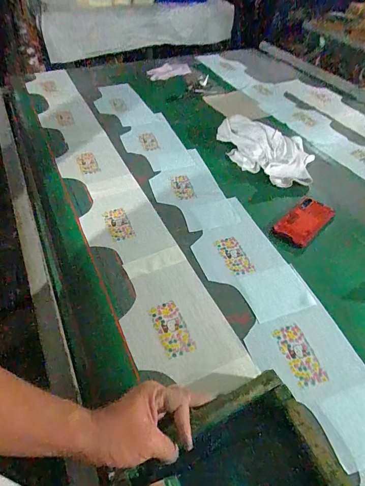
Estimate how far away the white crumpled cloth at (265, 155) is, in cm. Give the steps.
Edges: (216, 140), (310, 175)
True size parallel to the image plane ≈ 28.6 cm
Size in pixels = √((310 − 216)² + (175 − 140)²) = 100 px
Focal length ≈ 320 px
Distance = focal length × true size ÷ size in pixels = 320 × 28.6 ÷ 100 = 91.5 cm
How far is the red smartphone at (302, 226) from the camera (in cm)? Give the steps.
Edges: (320, 203), (286, 240)
True size parallel to the image plane ≈ 11.6 cm
Size in pixels = √((320 − 286)² + (240 − 203)²) = 50 px
Distance = focal length × true size ÷ size in pixels = 320 × 11.6 ÷ 50 = 74.2 cm
